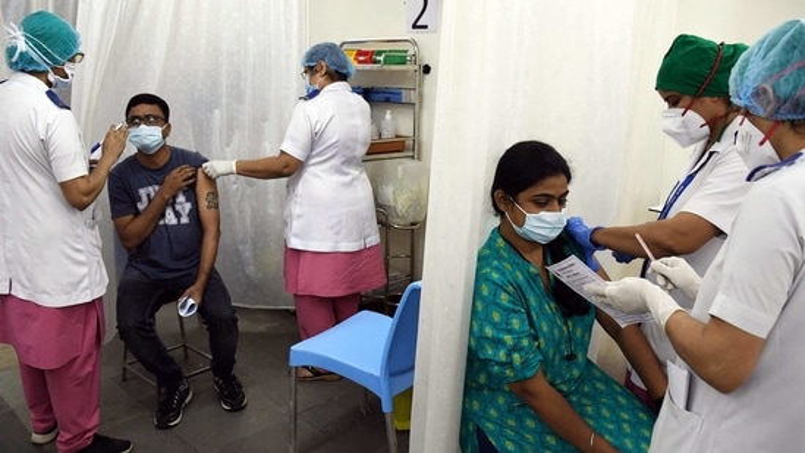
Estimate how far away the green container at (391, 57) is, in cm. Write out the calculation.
Edges: (375, 57), (408, 57)
Actual size ≈ 17.0 cm
Size in the image = 408 - 375 = 33 px
Focal length ≈ 590 px
Depth = focal length * actual size / size in the image = 590 * 17.0 / 33 = 303.9 cm
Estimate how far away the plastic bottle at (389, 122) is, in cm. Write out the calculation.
Edges: (387, 109), (388, 138)
Actual size ≈ 16.5 cm
Size in the image = sqrt((388 - 387)^2 + (138 - 109)^2) = 29 px
Depth = focal length * actual size / size in the image = 590 * 16.5 / 29 = 335.7 cm
